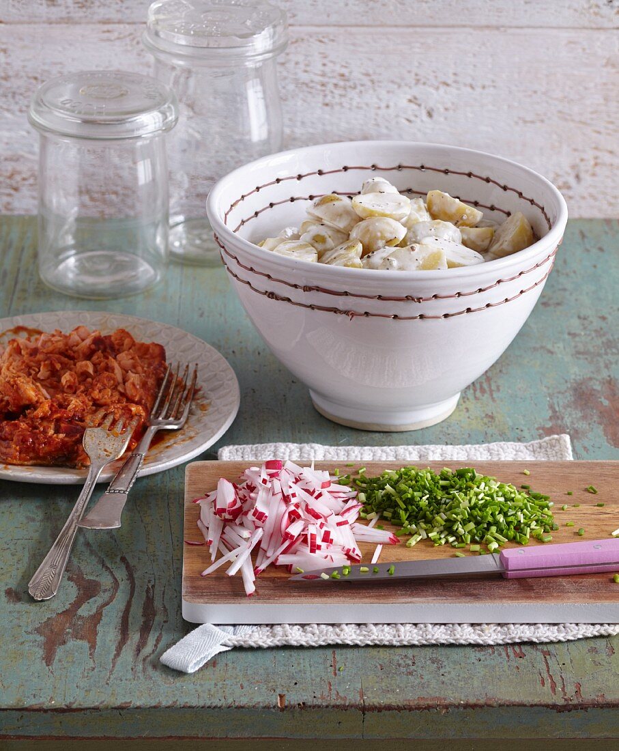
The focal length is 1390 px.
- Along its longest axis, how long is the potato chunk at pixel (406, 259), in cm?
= 4.8
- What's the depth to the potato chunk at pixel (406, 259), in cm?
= 82.3
